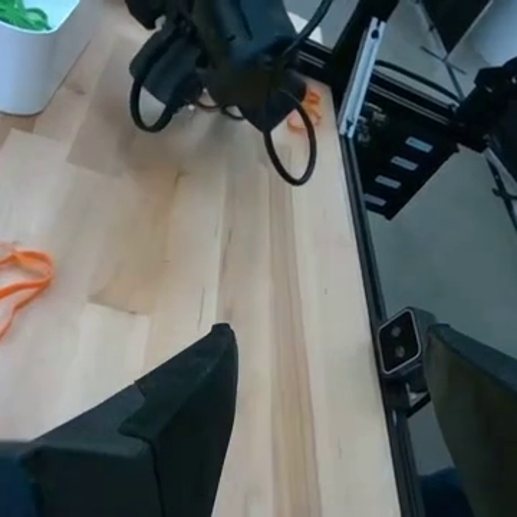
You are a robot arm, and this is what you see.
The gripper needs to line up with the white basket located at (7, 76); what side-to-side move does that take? Left 22.3 centimetres
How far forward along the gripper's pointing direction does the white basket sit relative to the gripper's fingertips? 27.4 centimetres
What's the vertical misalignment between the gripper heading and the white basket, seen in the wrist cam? Up 6.9 centimetres
